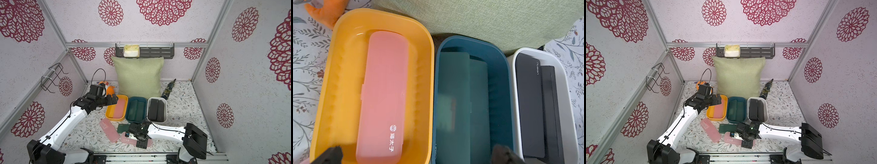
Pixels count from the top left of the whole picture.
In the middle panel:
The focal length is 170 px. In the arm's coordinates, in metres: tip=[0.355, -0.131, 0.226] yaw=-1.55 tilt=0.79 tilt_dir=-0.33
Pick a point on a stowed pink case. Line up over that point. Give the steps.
Stowed pink case: at (383, 100)
Spot straight below the gripper: (383, 125)
Error right in the image ≈ -0.001 m
Error up in the image ≈ 0.038 m
Image right, in the arm's axes = (cos(yaw), sin(yaw)) = (cos(-1.55), sin(-1.55)) = (0.021, -1.000)
Image up, in the arm's axes = (-sin(yaw), cos(yaw)) = (1.000, 0.021)
Move = error right × image right + error up × image up = -0.001 × (0.021, -1.000) + 0.038 × (1.000, 0.021) = (0.038, 0.002) m
Goal = tip + move = (0.355, -0.131) + (0.038, 0.002) = (0.393, -0.129) m
Length of the move = √(0.038² + 0.002²) = 0.038 m
Lined up before moving (within 0.02 m)? 0.038 ≥ 0.02, so no
